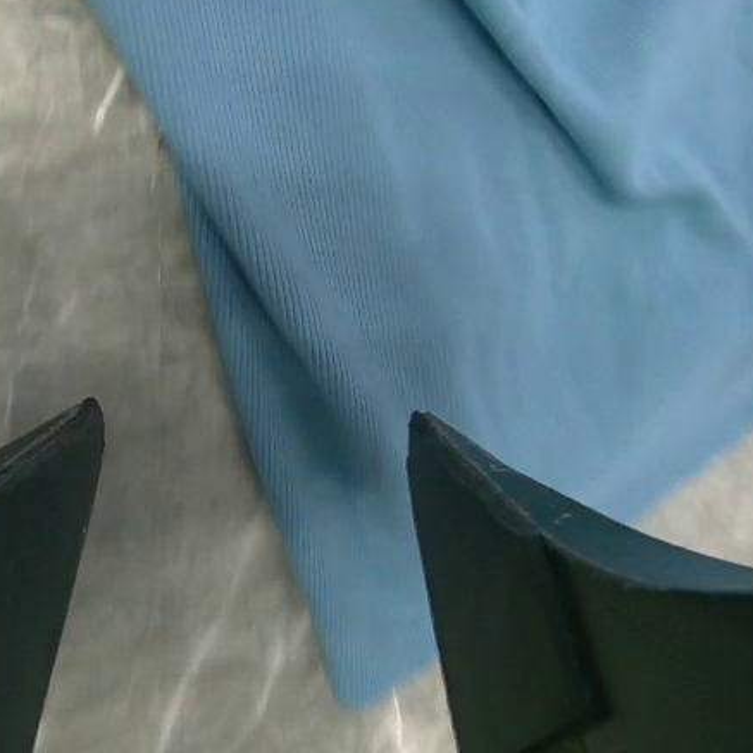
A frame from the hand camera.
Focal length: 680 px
Input: Is the fabric located at <502, 168> on the gripper's line, within 0.033 m?
Output: no
Input: If I'm looking through this camera, how far away is the fabric located at <502, 168>? Answer in m. Roughly is fine. Digits only.
Output: 0.20
